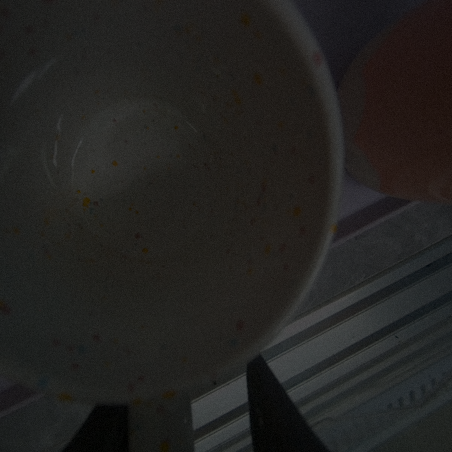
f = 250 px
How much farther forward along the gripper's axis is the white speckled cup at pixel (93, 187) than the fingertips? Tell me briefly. 5.4 cm more.
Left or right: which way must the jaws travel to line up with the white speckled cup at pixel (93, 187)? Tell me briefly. From what I can see, left.
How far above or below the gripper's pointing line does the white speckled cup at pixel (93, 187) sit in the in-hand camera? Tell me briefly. Around 4.7 cm up, I think.
